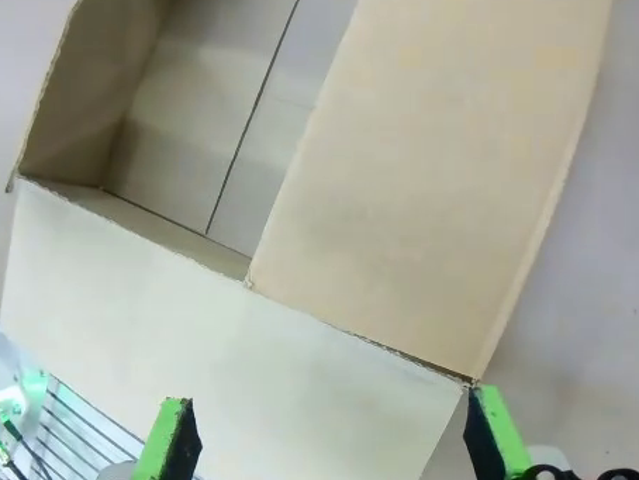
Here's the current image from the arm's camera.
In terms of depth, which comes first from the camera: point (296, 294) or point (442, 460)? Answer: Point (296, 294) is in front.
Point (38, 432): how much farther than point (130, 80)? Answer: Roughly 21.7 centimeters farther from the camera.
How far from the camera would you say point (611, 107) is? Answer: Its depth is about 31.2 centimeters.
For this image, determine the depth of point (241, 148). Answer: It's roughly 39.4 centimeters from the lens.
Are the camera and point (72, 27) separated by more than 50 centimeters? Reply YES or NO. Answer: NO
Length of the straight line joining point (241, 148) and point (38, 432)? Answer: Best guess: 55.4 centimeters.
